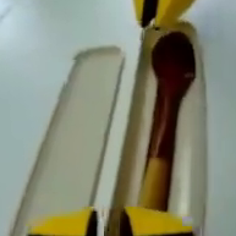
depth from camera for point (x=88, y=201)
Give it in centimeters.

16.9 centimeters

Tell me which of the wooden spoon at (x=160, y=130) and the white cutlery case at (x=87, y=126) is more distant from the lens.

The white cutlery case

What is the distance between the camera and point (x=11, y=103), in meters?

0.265 meters

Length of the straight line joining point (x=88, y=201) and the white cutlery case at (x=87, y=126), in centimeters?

6.6 centimeters

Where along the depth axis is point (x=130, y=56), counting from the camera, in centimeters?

25.5 centimeters

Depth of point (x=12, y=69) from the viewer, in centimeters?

31.3 centimeters

